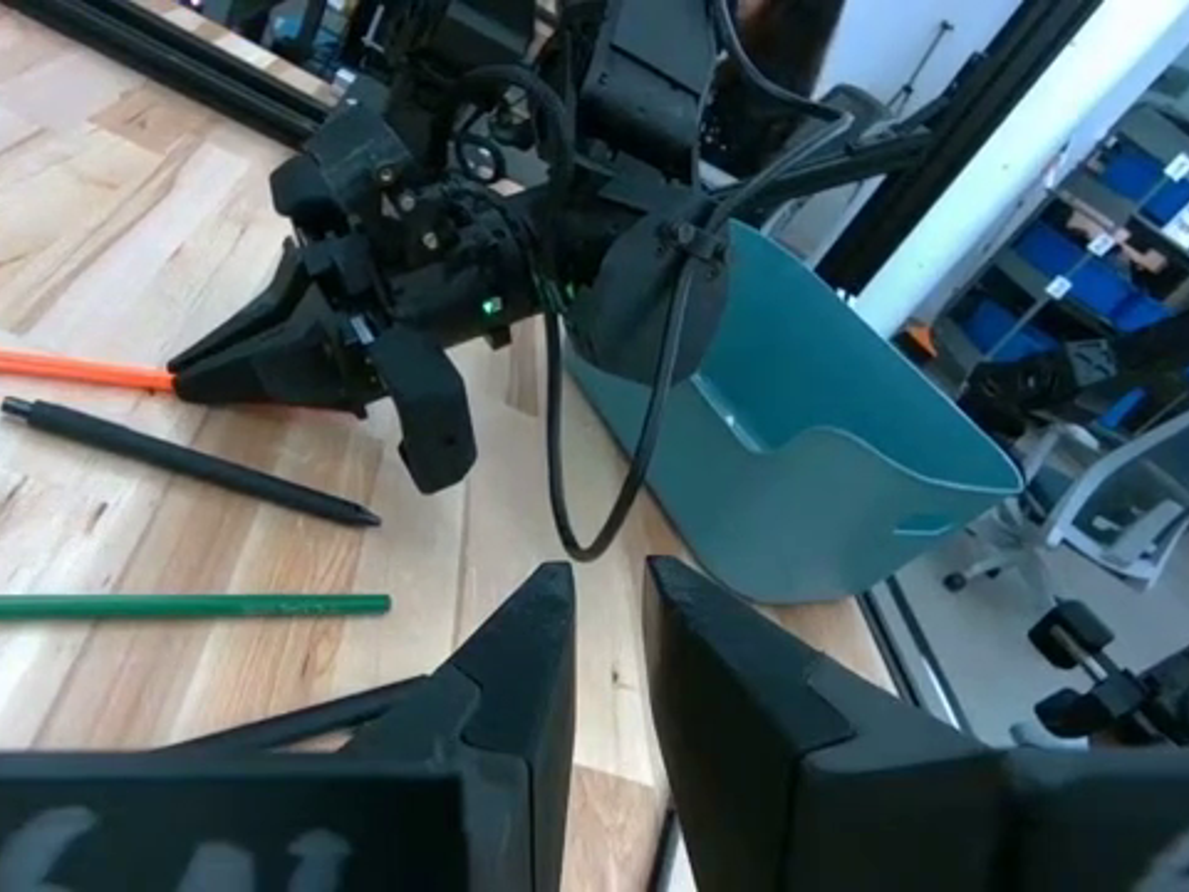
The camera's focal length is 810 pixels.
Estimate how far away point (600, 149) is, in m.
0.310
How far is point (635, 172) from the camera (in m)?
0.309
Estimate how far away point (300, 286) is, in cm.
34.5
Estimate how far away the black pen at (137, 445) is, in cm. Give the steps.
Real span ≈ 14.7 cm
Opposite edges: (2, 403), (380, 522)
Span in the image = √((380 − 2)² + (522 − 403)²) = 396 px
Depth = focal length × real span / span in the image = 810 × 14.7 / 396 = 30.1 cm
